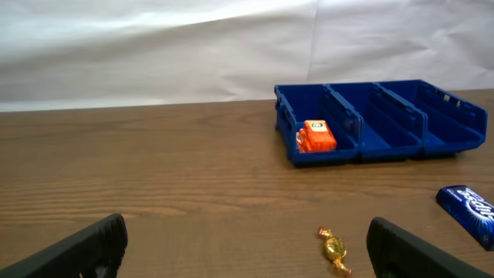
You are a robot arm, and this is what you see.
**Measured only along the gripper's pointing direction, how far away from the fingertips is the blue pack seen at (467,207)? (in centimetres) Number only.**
17

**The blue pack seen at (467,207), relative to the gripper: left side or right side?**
right

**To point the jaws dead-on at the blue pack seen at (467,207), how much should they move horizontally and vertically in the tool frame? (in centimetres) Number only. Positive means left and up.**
(-25, -13)

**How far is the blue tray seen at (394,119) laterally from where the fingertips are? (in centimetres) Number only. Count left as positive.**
-24

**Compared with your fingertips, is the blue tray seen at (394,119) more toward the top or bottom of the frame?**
top

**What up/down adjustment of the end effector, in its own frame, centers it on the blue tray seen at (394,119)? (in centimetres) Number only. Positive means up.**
-8

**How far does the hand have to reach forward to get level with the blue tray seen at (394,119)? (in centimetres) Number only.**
34

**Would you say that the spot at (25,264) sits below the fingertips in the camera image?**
yes

